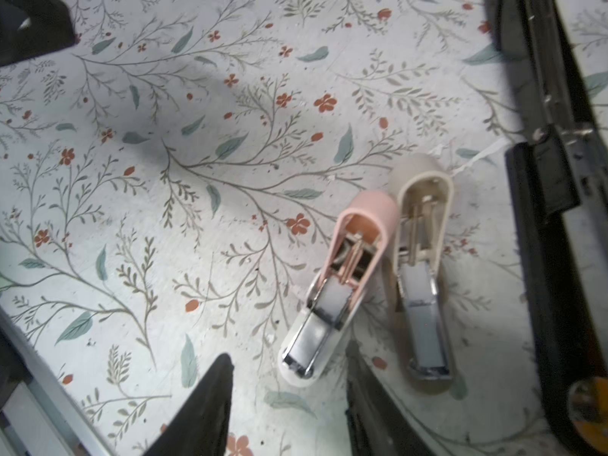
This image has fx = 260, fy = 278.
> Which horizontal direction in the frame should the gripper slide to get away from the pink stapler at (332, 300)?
left
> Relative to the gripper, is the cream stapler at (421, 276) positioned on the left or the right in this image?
right
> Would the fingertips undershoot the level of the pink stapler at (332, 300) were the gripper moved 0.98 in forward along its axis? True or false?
True
